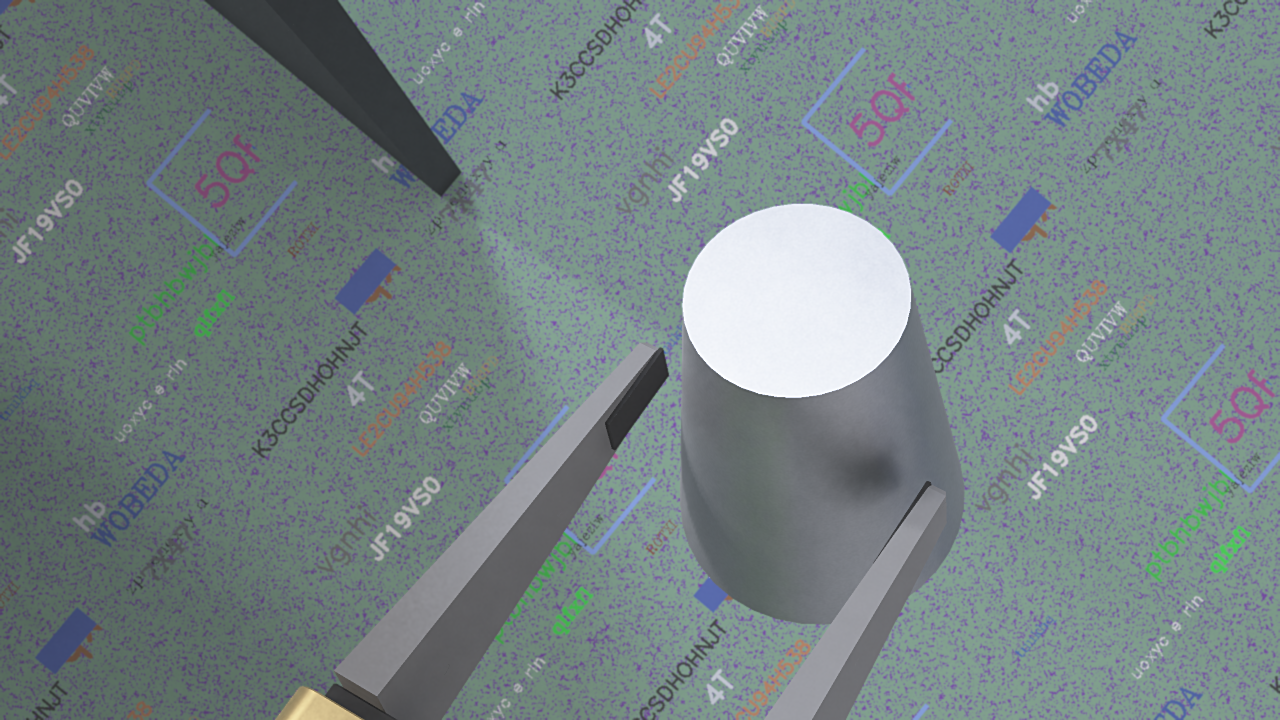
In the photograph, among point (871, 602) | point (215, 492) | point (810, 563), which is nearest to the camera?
point (871, 602)

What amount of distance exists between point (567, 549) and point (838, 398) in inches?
37.59

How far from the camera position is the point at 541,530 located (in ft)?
1.92

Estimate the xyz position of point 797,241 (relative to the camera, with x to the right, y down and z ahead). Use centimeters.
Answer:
(3.6, -2.7, 56.1)

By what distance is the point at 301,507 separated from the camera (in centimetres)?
148.7

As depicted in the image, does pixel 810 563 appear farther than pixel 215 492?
No

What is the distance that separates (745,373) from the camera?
54.5cm

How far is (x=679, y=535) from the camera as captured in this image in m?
1.49

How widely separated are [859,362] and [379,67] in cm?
53.4

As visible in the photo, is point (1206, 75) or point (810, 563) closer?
point (810, 563)

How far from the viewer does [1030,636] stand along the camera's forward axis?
1.49 meters

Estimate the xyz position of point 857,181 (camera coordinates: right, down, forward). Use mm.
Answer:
(134, -110, 1492)

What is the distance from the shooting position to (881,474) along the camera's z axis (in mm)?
572

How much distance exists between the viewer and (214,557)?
1487 millimetres

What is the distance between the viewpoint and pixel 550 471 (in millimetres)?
579

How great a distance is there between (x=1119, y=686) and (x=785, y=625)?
0.681 ft

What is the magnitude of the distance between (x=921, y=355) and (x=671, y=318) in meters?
0.93

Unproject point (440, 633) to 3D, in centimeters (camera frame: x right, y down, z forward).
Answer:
(-4.6, 6.3, 56.1)

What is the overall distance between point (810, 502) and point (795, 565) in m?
0.03

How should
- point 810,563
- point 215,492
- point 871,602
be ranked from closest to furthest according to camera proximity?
point 871,602 → point 810,563 → point 215,492

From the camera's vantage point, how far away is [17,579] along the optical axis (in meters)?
1.49

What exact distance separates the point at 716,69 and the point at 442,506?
12.48 inches

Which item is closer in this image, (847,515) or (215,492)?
(847,515)
